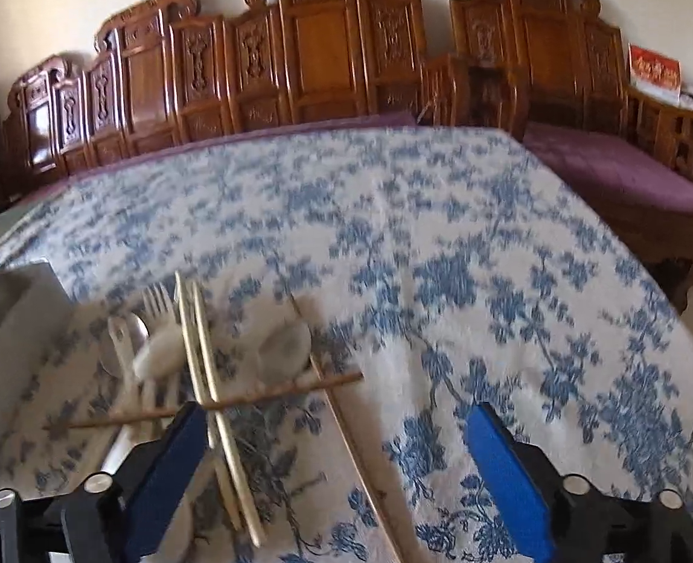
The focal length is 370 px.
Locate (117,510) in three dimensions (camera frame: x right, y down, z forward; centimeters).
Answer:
(-4.9, 4.8, 5.7)

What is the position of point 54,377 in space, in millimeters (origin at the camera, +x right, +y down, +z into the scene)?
(-229, 70, 218)

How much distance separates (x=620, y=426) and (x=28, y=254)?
0.706 meters

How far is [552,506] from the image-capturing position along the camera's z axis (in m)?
0.058

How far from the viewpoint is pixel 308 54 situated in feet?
3.654

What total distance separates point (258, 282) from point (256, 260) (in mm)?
32

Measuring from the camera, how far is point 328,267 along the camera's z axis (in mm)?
294

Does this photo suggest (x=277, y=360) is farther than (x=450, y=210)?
No

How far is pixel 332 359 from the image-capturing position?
0.217 m

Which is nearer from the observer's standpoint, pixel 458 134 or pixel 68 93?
pixel 458 134

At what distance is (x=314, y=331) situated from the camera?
0.238 metres

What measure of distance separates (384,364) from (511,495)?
13.9cm

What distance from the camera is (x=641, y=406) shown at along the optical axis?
0.160 meters

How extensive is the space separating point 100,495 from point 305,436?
12.8 cm

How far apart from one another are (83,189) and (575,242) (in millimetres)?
843

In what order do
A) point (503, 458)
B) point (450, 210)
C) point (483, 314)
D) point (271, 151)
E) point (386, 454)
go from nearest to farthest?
point (503, 458) → point (386, 454) → point (483, 314) → point (450, 210) → point (271, 151)

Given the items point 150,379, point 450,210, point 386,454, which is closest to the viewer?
point 386,454

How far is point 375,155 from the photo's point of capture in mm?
513

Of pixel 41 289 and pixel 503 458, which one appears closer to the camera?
pixel 503 458

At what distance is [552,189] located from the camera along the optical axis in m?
0.397

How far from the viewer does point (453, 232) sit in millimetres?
323

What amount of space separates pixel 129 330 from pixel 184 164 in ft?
1.527

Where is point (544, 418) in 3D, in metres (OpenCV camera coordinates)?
(0.106, 0.071, 0.168)
